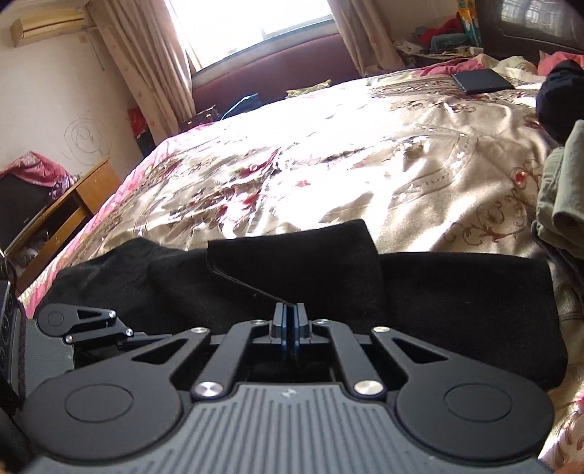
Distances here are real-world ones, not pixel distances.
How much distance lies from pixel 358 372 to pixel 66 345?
247 millimetres

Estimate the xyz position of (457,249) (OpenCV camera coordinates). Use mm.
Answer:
(164, 5, 227)

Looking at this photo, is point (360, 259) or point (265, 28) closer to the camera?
point (360, 259)

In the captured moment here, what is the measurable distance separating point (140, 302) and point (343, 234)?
0.276 meters

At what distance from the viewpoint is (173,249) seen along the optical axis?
0.390 meters

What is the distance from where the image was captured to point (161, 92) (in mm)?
1972

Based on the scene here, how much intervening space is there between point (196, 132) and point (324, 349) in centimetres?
148.3

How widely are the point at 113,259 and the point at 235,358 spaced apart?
46.7 cm

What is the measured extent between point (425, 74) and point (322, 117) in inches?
19.72

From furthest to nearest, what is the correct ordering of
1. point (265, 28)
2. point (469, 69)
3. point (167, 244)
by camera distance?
point (265, 28)
point (469, 69)
point (167, 244)

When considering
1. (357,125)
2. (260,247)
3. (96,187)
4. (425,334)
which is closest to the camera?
(425,334)

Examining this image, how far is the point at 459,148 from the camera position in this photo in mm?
324

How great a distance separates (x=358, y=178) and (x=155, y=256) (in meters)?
0.325

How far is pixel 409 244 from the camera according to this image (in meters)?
0.252

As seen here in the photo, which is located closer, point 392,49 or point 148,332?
point 148,332

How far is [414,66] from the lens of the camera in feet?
4.731

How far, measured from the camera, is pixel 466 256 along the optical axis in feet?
0.636

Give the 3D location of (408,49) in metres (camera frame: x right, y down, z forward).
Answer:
(0.843, -1.359, 1.392)

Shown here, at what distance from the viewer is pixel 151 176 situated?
3.145ft

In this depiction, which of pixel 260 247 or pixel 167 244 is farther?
pixel 167 244

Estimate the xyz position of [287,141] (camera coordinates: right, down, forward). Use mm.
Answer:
(0, -243, 607)

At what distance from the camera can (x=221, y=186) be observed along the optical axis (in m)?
0.556

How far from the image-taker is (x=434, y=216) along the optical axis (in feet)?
0.866
